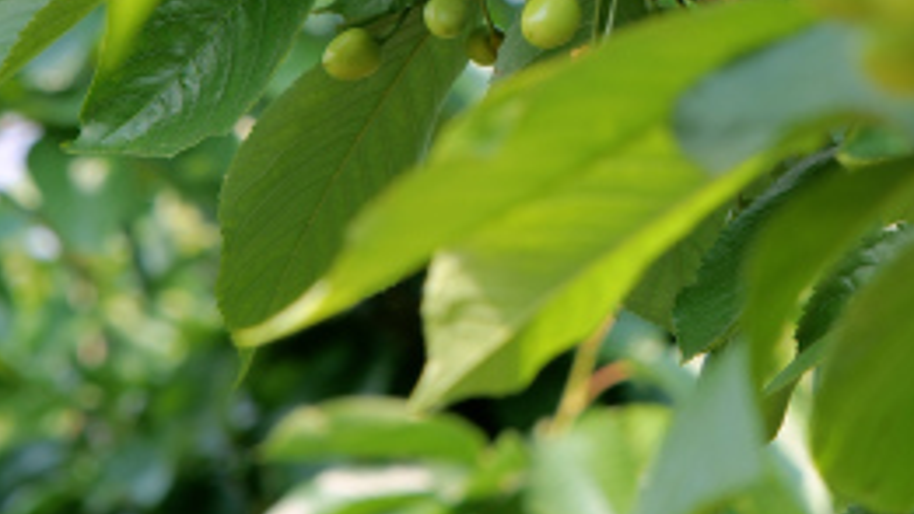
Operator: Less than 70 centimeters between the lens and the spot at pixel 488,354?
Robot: yes
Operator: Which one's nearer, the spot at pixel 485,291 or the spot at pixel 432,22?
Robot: the spot at pixel 485,291
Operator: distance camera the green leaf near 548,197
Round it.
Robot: roughly 39 centimeters
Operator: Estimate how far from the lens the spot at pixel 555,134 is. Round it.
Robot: roughly 38 centimeters
